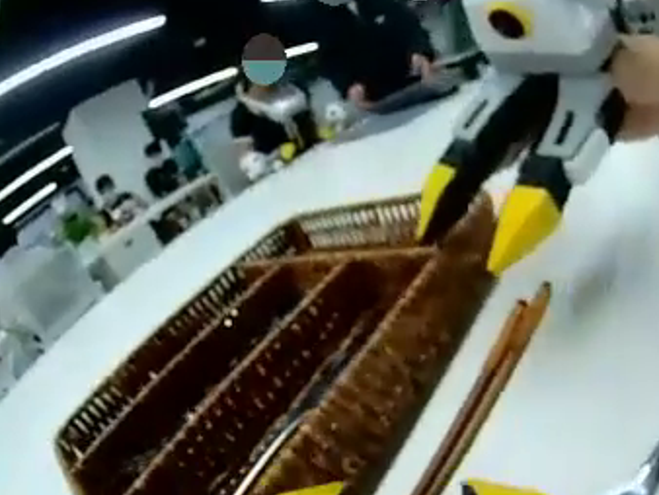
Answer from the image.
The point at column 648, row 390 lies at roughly 5.6 inches from the camera.
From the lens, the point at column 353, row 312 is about 11.6 inches away.
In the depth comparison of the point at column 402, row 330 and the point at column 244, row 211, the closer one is the point at column 402, row 330.
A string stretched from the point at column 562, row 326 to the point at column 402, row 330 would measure 3.8 inches.
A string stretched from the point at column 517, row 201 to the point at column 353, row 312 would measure 5.9 inches.
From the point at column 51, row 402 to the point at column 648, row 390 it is 26.3 inches.
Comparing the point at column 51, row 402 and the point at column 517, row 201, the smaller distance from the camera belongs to the point at column 517, row 201.
